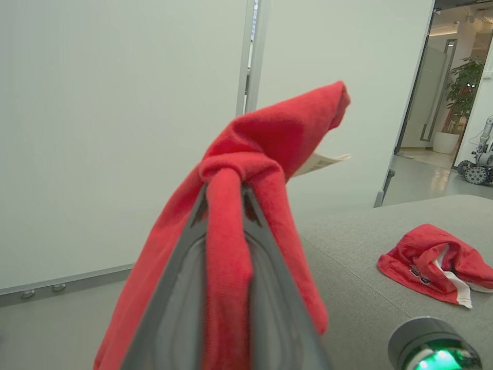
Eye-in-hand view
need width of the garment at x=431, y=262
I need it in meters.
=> 0.117 meters
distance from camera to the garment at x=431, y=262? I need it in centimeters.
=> 44.7 centimeters
